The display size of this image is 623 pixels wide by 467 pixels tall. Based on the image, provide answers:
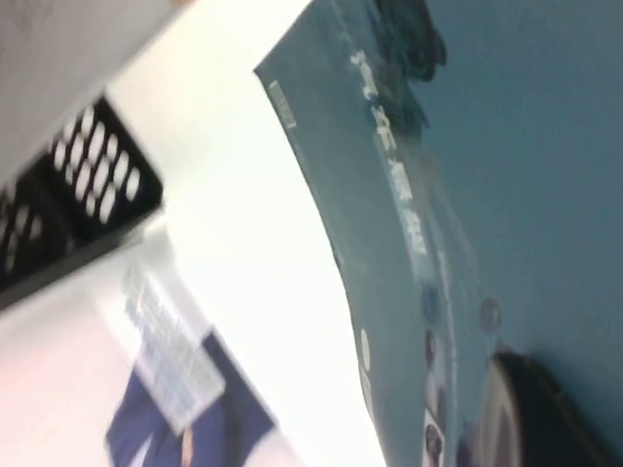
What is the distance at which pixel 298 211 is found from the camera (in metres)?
0.754

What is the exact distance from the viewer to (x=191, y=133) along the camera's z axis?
0.695 metres

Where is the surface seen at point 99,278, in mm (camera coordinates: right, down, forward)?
(-144, 31, 457)

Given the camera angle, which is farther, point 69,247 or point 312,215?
point 312,215

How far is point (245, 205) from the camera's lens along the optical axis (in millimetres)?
702

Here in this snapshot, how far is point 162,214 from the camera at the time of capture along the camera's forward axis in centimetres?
61.7

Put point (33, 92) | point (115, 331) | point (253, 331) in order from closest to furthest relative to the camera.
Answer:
point (33, 92) → point (115, 331) → point (253, 331)

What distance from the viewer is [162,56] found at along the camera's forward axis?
2.359ft

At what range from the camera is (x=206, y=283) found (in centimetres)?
61.6

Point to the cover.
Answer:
(535, 175)

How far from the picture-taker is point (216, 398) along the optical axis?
48.4 cm

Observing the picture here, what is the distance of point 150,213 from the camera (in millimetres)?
488

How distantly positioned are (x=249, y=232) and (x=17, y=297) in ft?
1.021

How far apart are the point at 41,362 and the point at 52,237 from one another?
109mm

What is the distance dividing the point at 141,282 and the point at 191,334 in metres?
0.053

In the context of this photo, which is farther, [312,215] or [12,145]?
[312,215]

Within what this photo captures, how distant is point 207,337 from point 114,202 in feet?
0.399

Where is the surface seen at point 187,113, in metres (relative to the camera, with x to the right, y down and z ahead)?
(-0.130, -0.127, 0.706)
